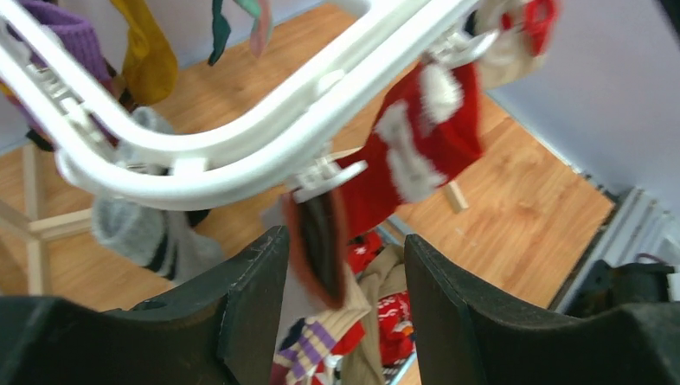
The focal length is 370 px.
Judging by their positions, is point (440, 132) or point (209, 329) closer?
point (209, 329)

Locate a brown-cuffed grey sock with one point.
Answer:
(320, 247)

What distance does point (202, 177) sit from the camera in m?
0.094

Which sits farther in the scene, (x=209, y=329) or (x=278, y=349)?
(x=278, y=349)

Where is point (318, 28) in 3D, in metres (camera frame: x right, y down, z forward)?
(-0.043, -0.333, 0.758)

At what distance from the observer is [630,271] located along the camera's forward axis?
0.483 meters

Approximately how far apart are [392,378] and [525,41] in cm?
37.1

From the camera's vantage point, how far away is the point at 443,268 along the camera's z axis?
0.101 metres

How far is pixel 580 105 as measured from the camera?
0.708 meters

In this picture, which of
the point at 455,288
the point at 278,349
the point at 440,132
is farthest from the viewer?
the point at 278,349

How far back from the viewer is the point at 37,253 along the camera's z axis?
0.461 metres

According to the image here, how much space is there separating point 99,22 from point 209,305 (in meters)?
0.587

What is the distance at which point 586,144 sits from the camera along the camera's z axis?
2.455 feet

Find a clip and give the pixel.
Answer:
(324,176)

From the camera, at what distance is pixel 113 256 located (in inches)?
19.59

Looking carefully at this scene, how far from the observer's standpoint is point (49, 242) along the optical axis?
489 millimetres

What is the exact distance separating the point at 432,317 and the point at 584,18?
73.1 cm

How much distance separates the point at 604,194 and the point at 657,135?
0.148 metres

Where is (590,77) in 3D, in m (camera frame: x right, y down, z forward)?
(0.458, -0.210, 0.665)
